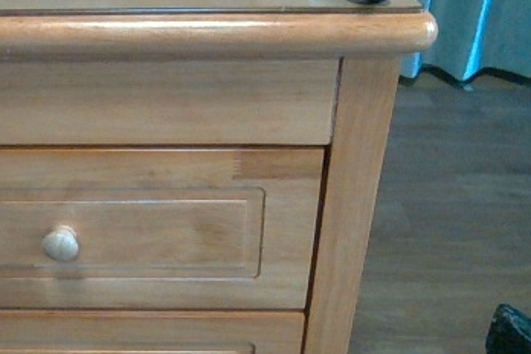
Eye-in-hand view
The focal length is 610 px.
1. how far left or right do the fingers have to go to be in line with the honey-coloured wooden drawer at x=61, y=231
Round it. Spell it out.
Left nine centimetres
2. Give me the range from the camera to the honey-coloured wooden drawer at x=61, y=231. Round it. Spell it out.
Forty-four centimetres
